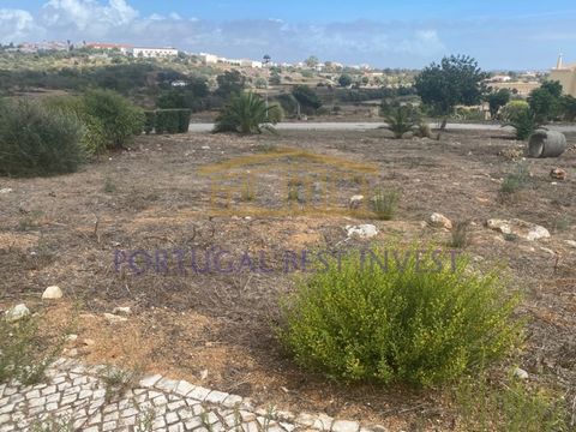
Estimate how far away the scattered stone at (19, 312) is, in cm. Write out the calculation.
Edges: (6, 317), (28, 307)
Real span ≈ 15.3 cm
Span in pixels = √((28 − 6)² + (317 − 307)²) = 24 px
Focal length ≈ 500 px
Distance from the camera = focal length × real span / span in pixels = 500 × 15.3 / 24 = 318.8 cm
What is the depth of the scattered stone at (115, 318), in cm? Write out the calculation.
Edges: (103, 314), (127, 320)
Real span ≈ 16.0 cm
Span in pixels = √((127 − 103)² + (320 − 314)²) = 25 px
Distance from the camera = focal length × real span / span in pixels = 500 × 16.0 / 25 = 320.0 cm
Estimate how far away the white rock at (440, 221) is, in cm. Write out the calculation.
Edges: (429, 218), (452, 224)
Real span ≈ 25.9 cm
Span in pixels = √((452 − 429)² + (224 − 218)²) = 24 px
Distance from the camera = focal length × real span / span in pixels = 500 × 25.9 / 24 = 539.6 cm
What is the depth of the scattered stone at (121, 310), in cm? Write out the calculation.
Edges: (111, 311), (132, 311)
Real span ≈ 13.3 cm
Span in pixels = 132 − 111 = 21 px
Distance from the camera = focal length × real span / span in pixels = 500 × 13.3 / 21 = 316.7 cm
